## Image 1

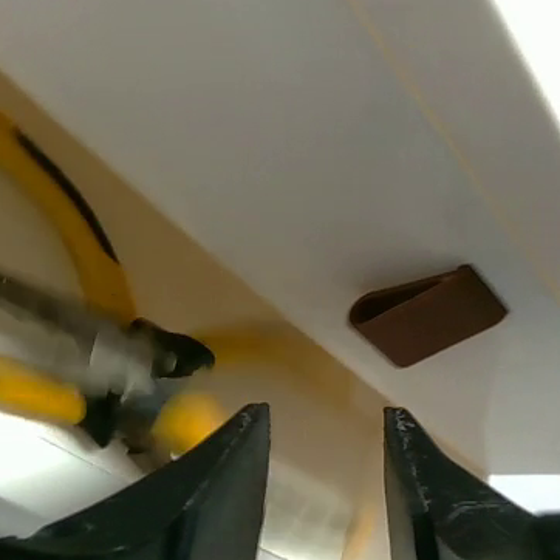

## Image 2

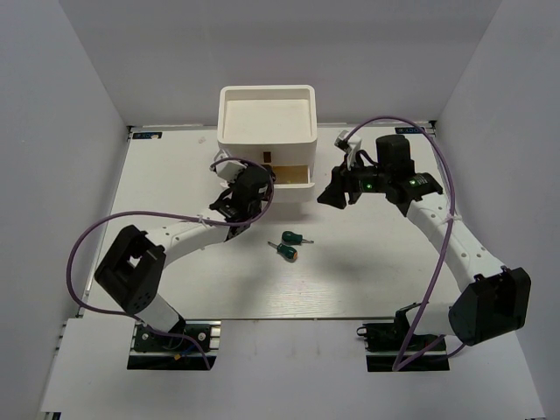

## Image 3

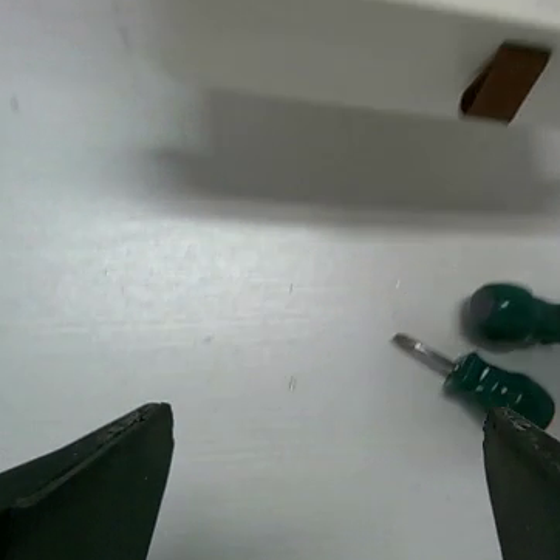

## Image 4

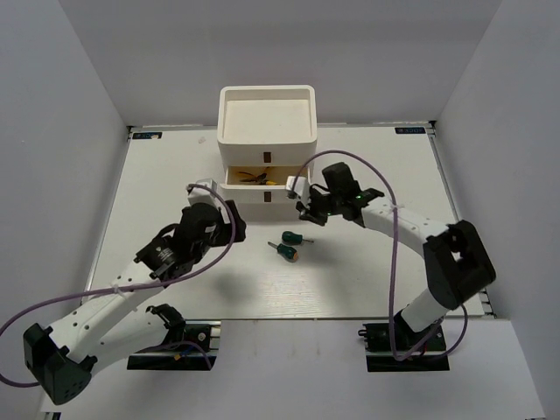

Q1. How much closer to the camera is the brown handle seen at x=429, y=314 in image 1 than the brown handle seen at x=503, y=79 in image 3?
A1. 8.0cm

